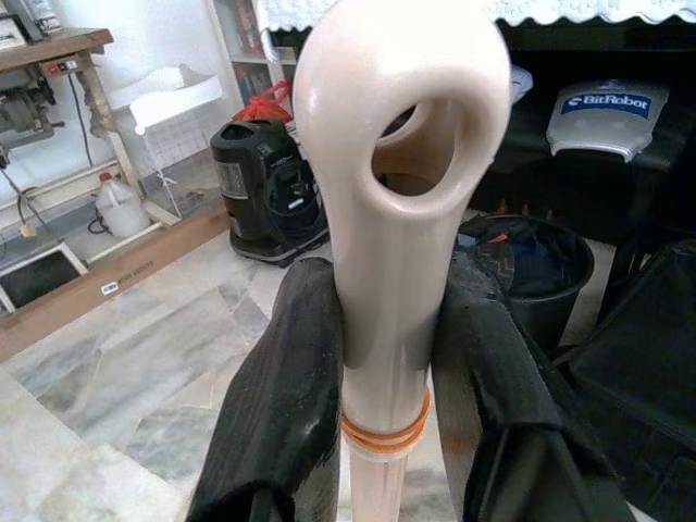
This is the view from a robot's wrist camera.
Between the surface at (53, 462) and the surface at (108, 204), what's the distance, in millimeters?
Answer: roughly 910mm
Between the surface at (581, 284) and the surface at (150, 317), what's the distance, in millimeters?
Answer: roughly 1124mm
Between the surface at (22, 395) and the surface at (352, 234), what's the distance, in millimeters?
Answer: roughly 1401mm
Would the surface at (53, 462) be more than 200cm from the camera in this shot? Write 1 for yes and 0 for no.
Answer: 0
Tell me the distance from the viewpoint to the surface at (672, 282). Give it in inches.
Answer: roughly 32.0in
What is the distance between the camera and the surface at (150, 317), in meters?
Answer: roughly 1.290m
